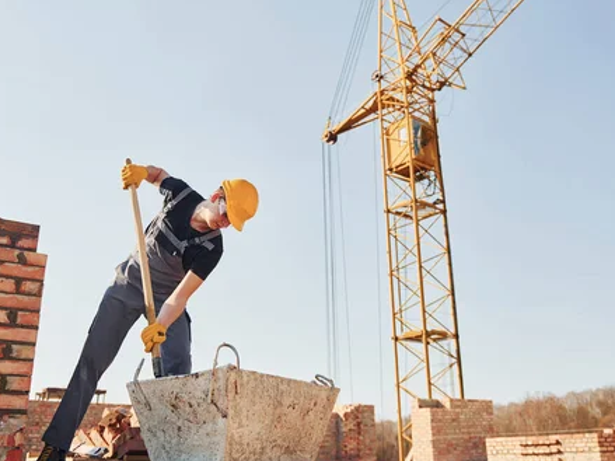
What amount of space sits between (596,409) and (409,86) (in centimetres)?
1722

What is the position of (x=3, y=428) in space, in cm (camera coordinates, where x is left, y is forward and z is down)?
(130, 270, 84)

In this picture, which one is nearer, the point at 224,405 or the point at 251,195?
the point at 224,405

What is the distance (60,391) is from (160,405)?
12592 mm

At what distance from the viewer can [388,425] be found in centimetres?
2585

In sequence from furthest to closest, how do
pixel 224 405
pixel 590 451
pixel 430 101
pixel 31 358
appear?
1. pixel 430 101
2. pixel 590 451
3. pixel 31 358
4. pixel 224 405

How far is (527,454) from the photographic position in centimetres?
954

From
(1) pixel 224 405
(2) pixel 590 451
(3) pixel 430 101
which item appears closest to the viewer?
(1) pixel 224 405

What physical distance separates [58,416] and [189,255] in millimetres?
935

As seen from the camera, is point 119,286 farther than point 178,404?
Yes

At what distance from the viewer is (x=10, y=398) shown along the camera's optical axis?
8.98 feet

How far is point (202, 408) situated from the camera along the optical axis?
91.8 inches

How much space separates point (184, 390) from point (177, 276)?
987 millimetres

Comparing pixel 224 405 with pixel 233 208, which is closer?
pixel 224 405

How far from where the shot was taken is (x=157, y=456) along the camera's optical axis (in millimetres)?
2575

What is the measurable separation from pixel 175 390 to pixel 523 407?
26923 millimetres

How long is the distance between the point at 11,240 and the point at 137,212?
23.6 inches

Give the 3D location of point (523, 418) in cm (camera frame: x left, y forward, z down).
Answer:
(-897, 2594, 779)

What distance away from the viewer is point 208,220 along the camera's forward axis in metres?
3.06

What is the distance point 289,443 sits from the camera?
99.9 inches

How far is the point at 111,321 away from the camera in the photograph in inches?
119

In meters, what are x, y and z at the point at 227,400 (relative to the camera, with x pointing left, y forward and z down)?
(0.29, 2.24, 0.60)

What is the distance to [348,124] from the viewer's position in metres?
20.0
